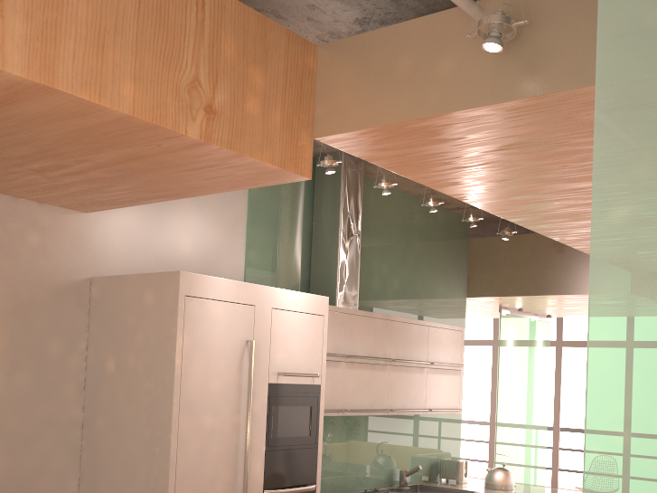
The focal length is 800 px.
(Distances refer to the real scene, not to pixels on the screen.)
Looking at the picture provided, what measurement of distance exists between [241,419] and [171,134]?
1846 millimetres

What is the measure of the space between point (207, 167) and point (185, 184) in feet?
1.09

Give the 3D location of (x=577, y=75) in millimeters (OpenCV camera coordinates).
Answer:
(836, -569, 2764)

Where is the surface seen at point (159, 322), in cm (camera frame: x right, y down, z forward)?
(-85, 38, 398)

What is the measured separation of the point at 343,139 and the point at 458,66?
0.61 m

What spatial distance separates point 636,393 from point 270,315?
3.12 metres

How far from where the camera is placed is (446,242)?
24.4 feet

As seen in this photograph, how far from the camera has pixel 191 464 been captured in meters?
3.89

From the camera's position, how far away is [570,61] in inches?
110

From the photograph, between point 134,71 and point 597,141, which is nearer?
point 597,141

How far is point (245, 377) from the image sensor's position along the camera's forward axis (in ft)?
13.9

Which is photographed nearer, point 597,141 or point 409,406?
point 597,141

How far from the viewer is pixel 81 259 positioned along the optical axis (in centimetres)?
434

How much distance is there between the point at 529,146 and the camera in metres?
3.41

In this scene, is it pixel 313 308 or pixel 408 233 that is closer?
pixel 313 308

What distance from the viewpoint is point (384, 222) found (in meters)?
6.64

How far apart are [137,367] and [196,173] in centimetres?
118

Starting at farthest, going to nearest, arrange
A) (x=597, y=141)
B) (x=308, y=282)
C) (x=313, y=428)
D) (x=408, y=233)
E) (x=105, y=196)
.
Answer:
(x=408, y=233)
(x=308, y=282)
(x=313, y=428)
(x=105, y=196)
(x=597, y=141)

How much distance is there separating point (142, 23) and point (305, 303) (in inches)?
87.9

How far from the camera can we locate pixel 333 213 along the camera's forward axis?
573 cm

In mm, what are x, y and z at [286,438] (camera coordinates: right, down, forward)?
(-239, 1090, 4461)

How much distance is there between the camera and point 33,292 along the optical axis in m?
4.10

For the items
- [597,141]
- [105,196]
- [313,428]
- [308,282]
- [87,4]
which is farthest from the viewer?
[308,282]
